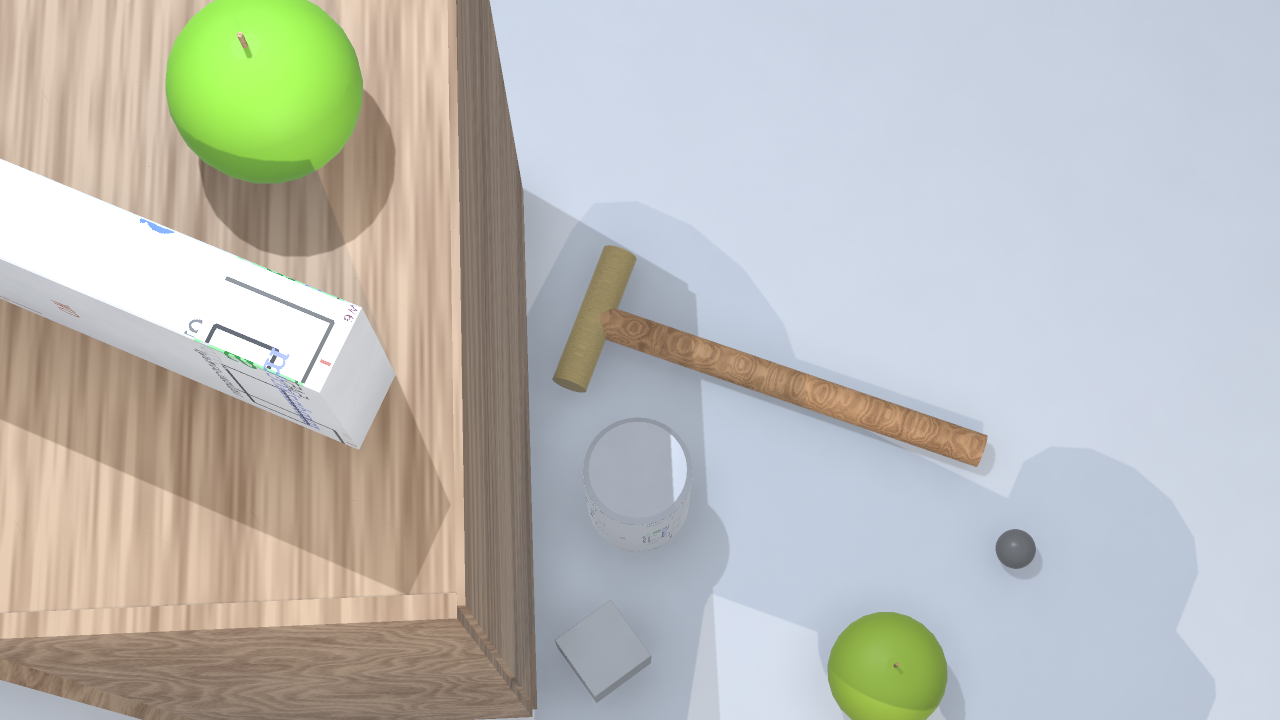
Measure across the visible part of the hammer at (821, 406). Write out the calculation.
True size ≈ 31.3 cm
Edge pixels: (578, 312), (976, 466)
Size in the image = √((976 − 578)² + (466 − 312)²) = 427 px
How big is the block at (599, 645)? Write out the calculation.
True size ≈ 5.1 cm
Edge pixels: (581, 620), (625, 681)
Size in the image = √((625 − 581)² + (681 − 620)²) = 75 px
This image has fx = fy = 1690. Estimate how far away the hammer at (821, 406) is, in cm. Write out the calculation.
Distance from the camera = focal length × true size ÷ size in the image = 1690 × 31.3 ÷ 427 = 123.9 cm
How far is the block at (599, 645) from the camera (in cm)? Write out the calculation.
Distance from the camera = focal length × true size ÷ size in the image = 1690 × 5.1 ÷ 75 = 114.9 cm
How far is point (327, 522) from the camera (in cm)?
71.7
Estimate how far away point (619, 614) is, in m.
1.166
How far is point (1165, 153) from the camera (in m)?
1.315
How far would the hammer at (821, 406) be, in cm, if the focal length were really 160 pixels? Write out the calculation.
Distance from the camera = focal length × true size ÷ size in the image = 160 × 31.3 ÷ 427 = 11.7 cm
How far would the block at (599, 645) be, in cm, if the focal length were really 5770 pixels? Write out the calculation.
Distance from the camera = focal length × true size ÷ size in the image = 5770 × 5.1 ÷ 75 = 392.4 cm
